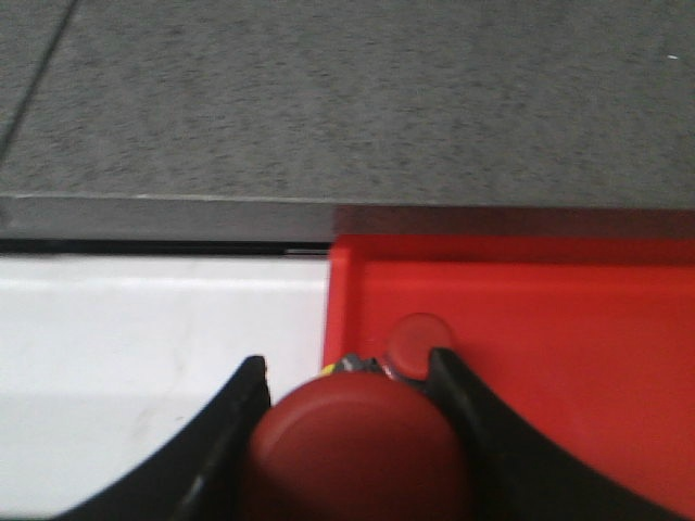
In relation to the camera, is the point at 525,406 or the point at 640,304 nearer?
the point at 525,406

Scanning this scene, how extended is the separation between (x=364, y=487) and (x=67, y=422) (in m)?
0.341

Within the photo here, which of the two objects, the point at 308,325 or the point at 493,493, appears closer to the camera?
the point at 493,493

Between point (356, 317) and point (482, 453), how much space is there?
0.303 metres

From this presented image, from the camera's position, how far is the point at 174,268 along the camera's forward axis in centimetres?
41.0

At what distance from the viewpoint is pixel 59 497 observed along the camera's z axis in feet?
1.077

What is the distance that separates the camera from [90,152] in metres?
0.344

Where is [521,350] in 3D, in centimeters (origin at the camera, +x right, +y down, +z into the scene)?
(12.1, 6.9, 36.6)

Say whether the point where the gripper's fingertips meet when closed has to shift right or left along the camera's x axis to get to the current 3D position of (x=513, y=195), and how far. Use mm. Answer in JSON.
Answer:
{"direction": "right", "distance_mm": 98}

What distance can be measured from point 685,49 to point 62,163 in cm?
42.6

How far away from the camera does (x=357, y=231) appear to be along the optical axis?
35.4 centimetres

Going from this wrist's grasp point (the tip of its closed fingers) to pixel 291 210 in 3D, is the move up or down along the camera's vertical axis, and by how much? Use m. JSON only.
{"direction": "up", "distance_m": 0.056}

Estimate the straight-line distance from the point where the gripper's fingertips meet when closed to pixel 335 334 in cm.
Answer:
23.2

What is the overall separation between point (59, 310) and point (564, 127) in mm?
374

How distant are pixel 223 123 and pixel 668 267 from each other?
332mm

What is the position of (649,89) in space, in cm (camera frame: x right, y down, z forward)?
(20.2, -10.5, 35.7)

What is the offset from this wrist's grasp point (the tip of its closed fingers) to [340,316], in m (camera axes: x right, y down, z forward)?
(-0.006, 0.013, 0.237)

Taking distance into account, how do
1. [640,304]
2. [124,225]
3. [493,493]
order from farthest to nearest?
[640,304] > [124,225] > [493,493]

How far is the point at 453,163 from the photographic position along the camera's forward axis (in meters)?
0.333

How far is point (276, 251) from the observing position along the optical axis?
1.359ft

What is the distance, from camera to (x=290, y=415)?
82mm

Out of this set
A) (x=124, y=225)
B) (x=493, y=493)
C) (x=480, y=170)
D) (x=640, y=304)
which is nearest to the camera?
(x=493, y=493)

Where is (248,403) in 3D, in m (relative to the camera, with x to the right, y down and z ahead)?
(-0.016, 0.026, 0.091)

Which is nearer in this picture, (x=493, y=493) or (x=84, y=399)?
(x=493, y=493)

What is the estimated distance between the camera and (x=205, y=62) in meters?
0.380

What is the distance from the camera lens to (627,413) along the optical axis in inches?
13.64

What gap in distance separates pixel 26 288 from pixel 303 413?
0.398 m
